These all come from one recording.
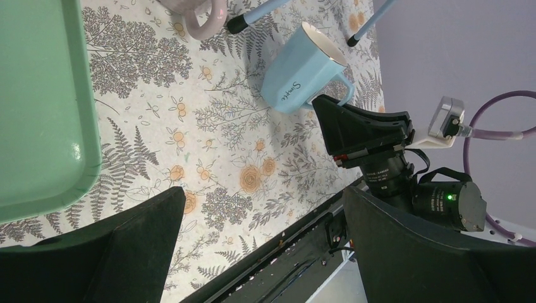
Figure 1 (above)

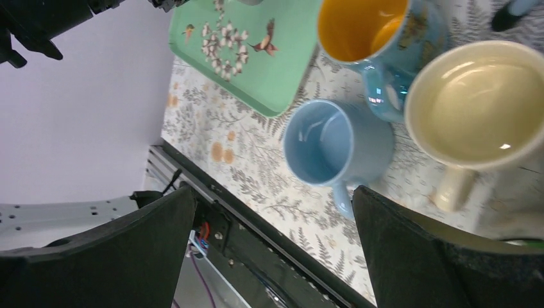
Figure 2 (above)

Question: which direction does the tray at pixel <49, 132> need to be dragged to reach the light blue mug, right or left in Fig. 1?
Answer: Right.

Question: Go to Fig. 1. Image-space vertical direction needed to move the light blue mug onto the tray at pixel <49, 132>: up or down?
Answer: Down.

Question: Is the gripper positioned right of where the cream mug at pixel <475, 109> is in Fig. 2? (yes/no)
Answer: No.

